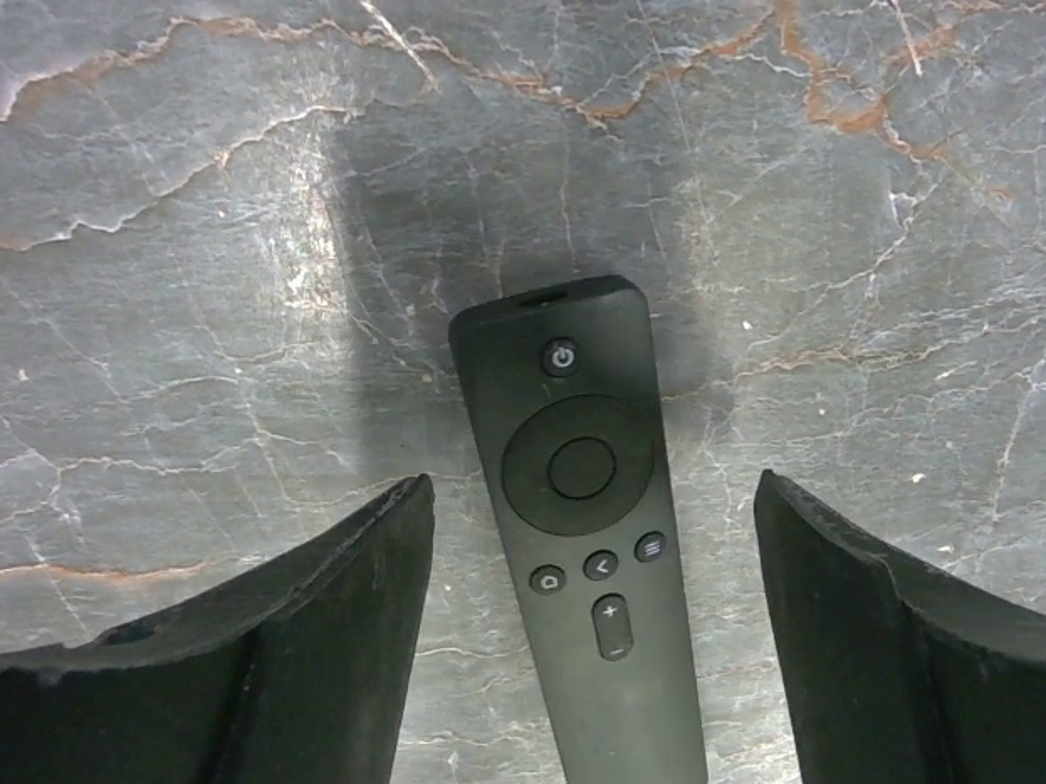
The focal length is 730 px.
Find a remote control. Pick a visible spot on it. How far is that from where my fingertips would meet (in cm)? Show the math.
Where the fingertips would meet: at (594, 498), depth ≈ 14.9 cm
Remote control: at (551, 344), depth ≈ 13.5 cm
Ahead = object depth − fingertip depth = 13.5 − 14.9 = -1.4 cm
Right of the fingertips ≈ -0.8 cm
Down from the fingertips ≈ -3.0 cm
Distance = √(ahead² + right² + down²) = √((-1.4)² + (-0.8)² + (-3.0)²) = 3.4 cm
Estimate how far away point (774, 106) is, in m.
0.134
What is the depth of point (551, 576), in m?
0.158
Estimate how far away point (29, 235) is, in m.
0.127
